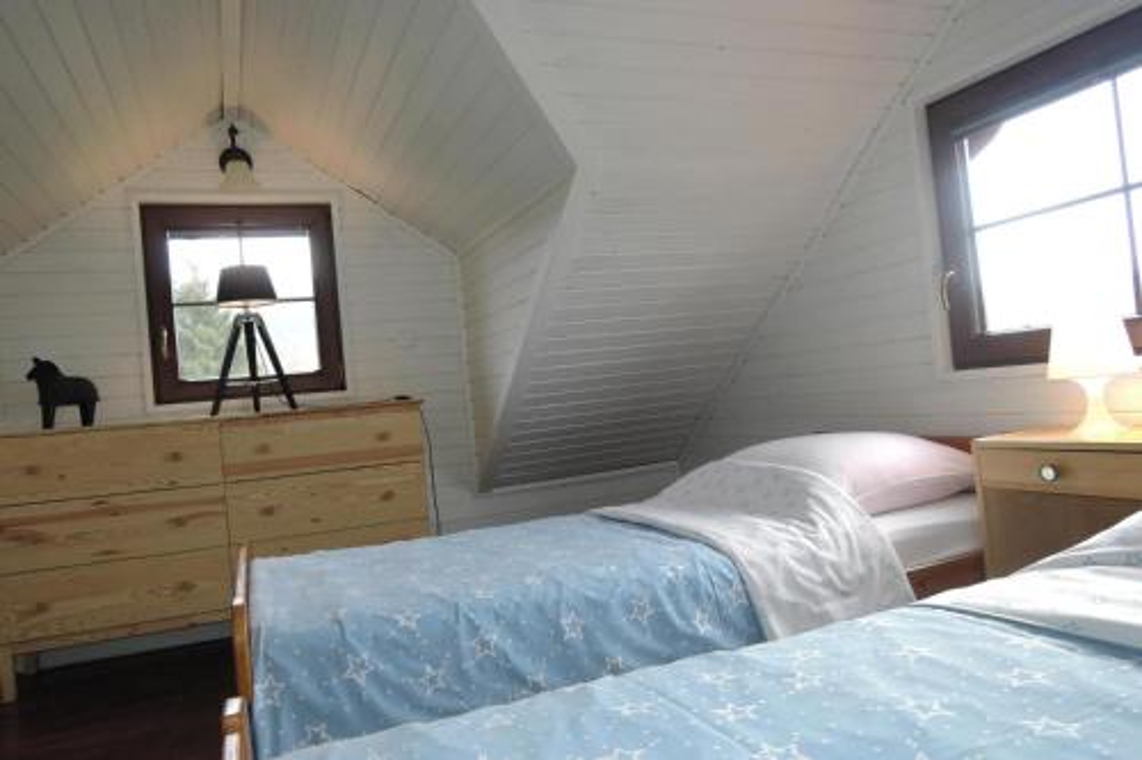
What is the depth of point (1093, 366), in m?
1.860
